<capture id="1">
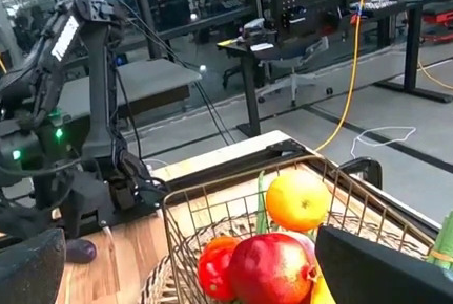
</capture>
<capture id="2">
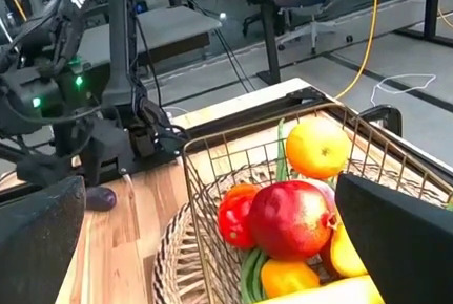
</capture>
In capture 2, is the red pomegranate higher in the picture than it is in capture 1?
Yes
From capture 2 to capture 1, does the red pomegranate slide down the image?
Yes
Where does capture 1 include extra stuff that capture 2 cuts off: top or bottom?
Top
